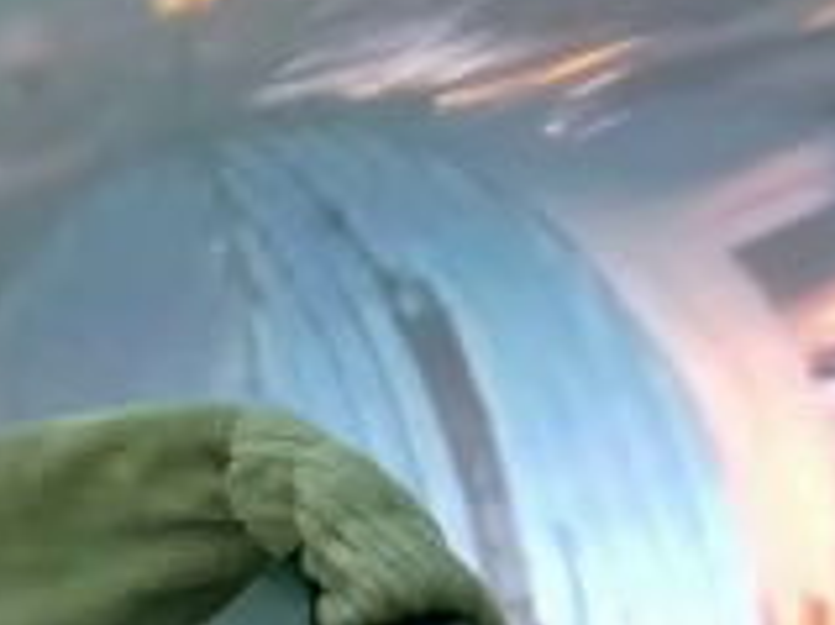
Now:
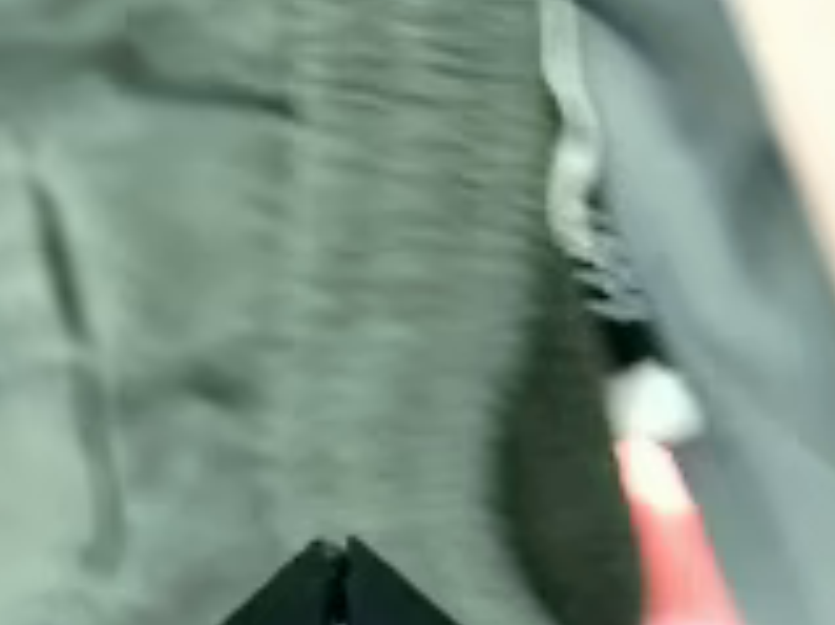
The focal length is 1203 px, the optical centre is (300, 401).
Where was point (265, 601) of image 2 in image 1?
on the gripper
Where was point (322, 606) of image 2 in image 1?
on the gripper
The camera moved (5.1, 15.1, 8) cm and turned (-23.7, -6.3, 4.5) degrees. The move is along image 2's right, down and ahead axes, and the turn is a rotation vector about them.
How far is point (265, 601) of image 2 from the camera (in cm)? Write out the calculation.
In image 1: it moves with the camera, so can't triangulate
Depth: about 13.9 cm
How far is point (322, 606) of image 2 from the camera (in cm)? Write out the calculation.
In image 1: it moves with the camera, so can't triangulate
Depth: about 13.8 cm
